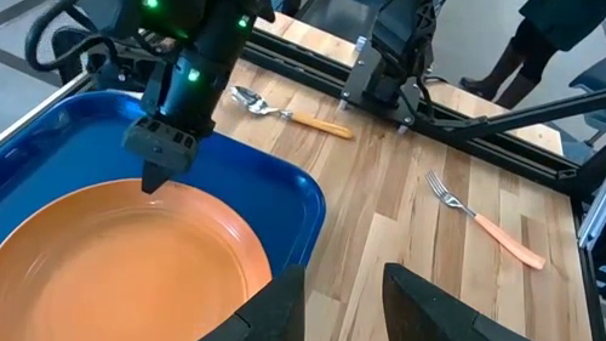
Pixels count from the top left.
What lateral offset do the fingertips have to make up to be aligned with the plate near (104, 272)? Probably 0.218 metres left.
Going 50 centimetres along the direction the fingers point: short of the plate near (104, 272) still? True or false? False.
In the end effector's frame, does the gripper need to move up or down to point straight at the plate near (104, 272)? It's down in the gripper's frame.
